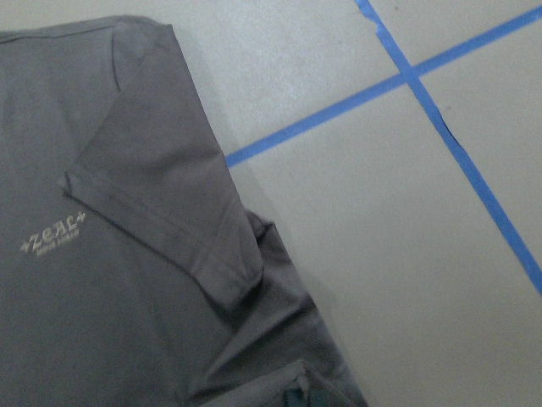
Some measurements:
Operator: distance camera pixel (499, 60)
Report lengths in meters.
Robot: 0.302 meters
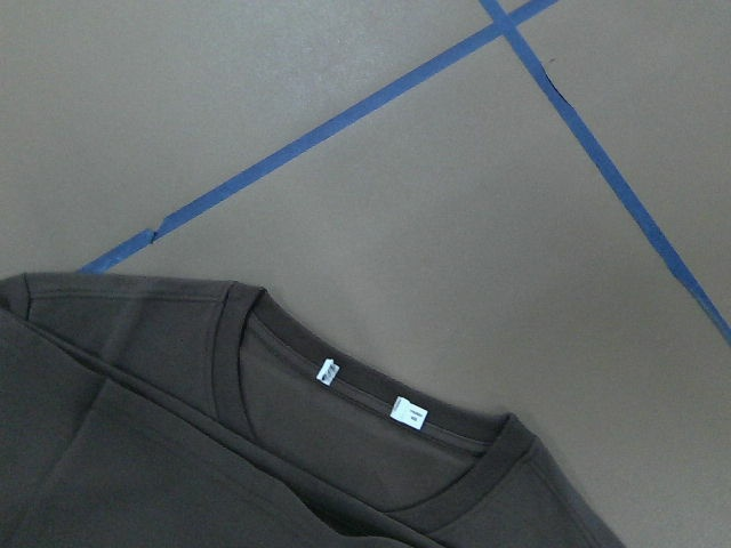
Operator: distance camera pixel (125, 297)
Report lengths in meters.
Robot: 0.333 meters
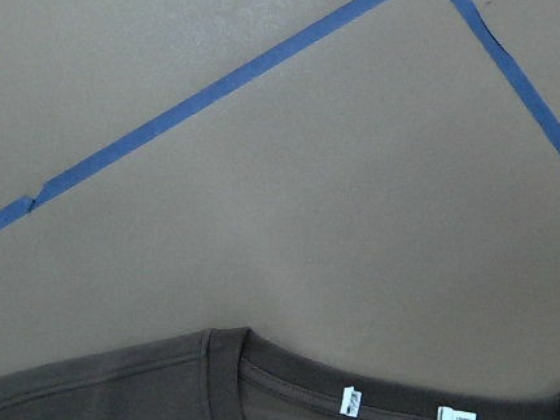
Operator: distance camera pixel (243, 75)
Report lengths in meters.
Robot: 0.345 meters
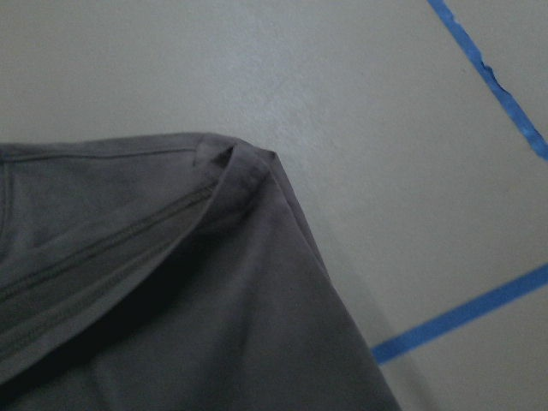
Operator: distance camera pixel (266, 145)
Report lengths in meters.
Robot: 0.254 meters
